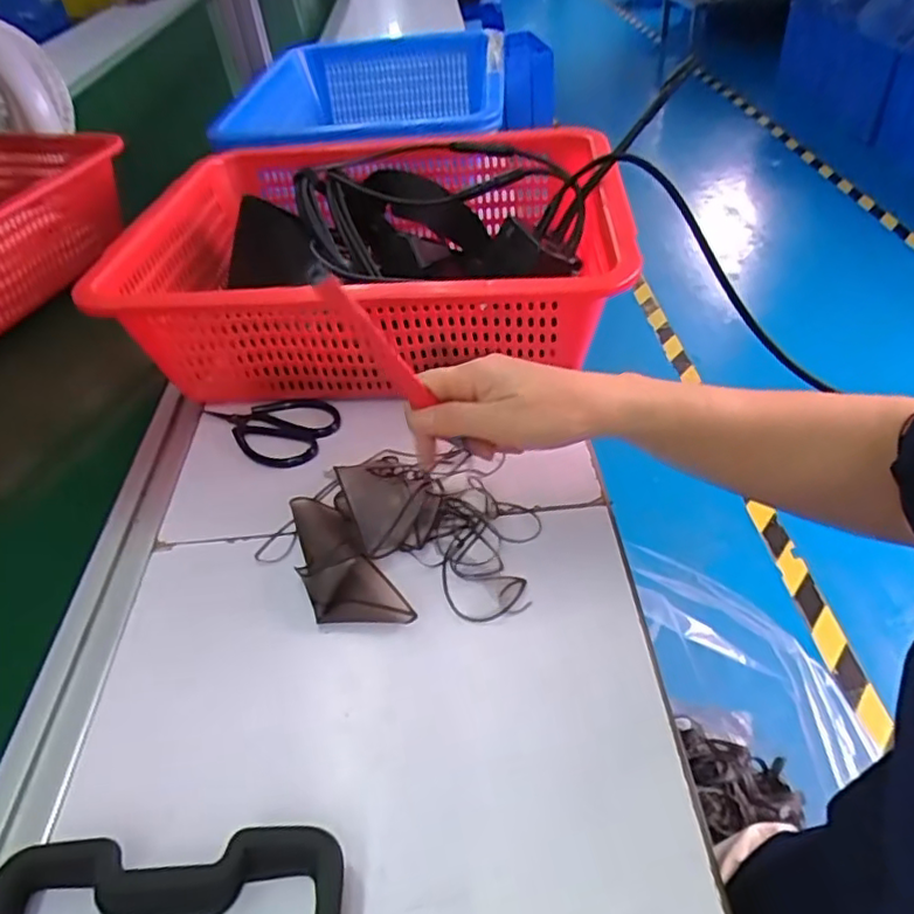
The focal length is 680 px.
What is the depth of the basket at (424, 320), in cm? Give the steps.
Endpoints: (71, 295), (643, 256)
Physical size ≈ 48.3 cm
Size in the image = √((643 - 71)² + (295 - 256)²) = 573 px
Distance = focal length · physical size / size in the image = 680 · 48.3 / 573 = 57.3 cm
